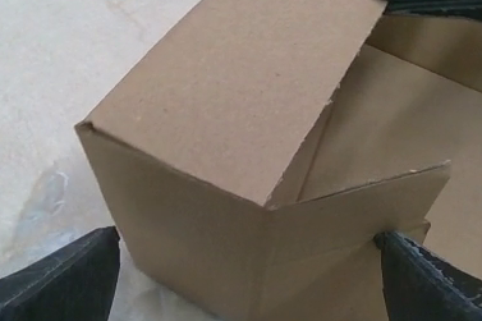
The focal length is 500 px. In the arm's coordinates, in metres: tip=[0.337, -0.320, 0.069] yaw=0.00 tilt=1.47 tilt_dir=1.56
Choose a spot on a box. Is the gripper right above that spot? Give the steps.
Box: at (292, 125)
Spot straight below the gripper: (249, 241)
Offset right in the picture ≈ 0.006 m
Offset up in the picture ≈ 0.017 m
Picture right, in the arm's axes = (cos(yaw), sin(yaw)) = (cos(0.00), sin(0.00)) = (1.000, 0.000)
Picture up, in the arm's axes = (-sin(yaw), cos(yaw)) = (0.000, 1.000)
Move = offset right · picture right + offset up · picture up = 0.006 · (1.000, 0.000) + 0.017 · (0.000, 1.000) = (0.006, 0.017) m
Target = tip + move = (0.337, -0.320) + (0.006, 0.017) = (0.343, -0.303) m
Distance to move = √(0.006² + 0.017²) = 0.018 m
Lined up (within 0.02 m)? 0.018 < 0.02, so yes
